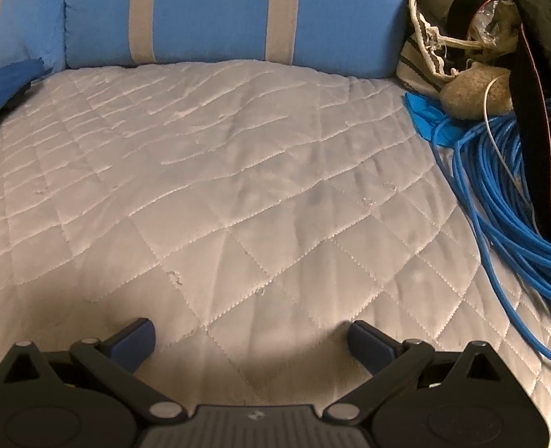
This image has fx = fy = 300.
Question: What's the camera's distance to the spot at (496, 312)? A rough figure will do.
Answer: about 7 inches

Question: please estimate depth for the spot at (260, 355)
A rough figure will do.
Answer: about 5 inches

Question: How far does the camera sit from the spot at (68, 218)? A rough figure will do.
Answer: about 7 inches

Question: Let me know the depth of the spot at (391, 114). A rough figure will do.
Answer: about 14 inches

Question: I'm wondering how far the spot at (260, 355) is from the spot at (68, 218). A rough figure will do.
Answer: about 7 inches

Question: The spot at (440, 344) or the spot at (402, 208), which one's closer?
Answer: the spot at (440, 344)

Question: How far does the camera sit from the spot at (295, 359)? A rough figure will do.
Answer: about 5 inches

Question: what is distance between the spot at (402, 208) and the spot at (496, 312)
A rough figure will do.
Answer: about 4 inches

